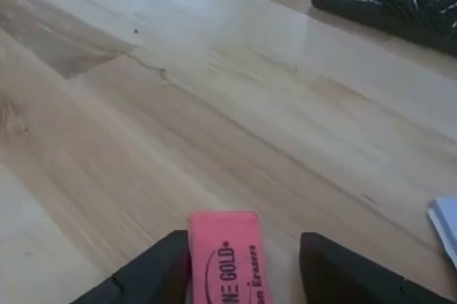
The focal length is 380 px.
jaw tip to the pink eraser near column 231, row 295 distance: 3.0 cm.
